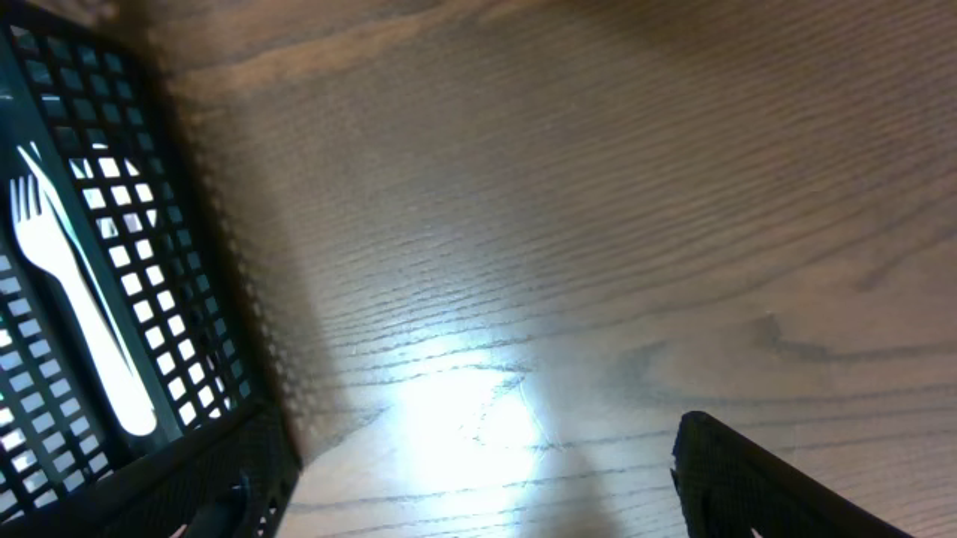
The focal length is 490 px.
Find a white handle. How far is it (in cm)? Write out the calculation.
Position in the image: (127, 396)
Edges: (71, 271), (144, 433)
Size in pixels = sqrt((144 - 71)^2 + (433 - 271)^2) = 178 px
True size ≈ 10.3 cm
Distance = focal length * true size / size in pixels = 490 * 10.3 / 178 = 28.4 cm
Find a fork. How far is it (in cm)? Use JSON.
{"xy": [41, 239], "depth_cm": 26.0}
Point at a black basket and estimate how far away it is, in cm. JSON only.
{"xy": [84, 112], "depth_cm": 19.7}
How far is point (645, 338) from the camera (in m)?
0.260
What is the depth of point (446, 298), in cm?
26.3
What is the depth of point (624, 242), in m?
0.248
